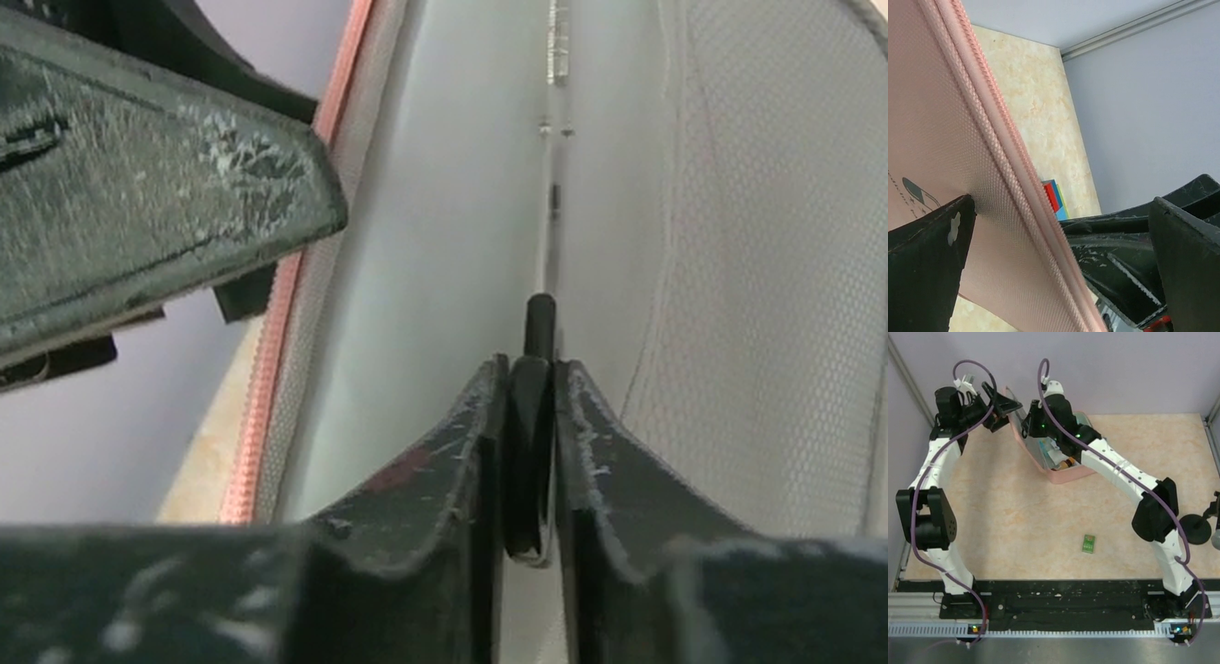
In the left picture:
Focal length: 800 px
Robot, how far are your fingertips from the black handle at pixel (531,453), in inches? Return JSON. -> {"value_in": 1}
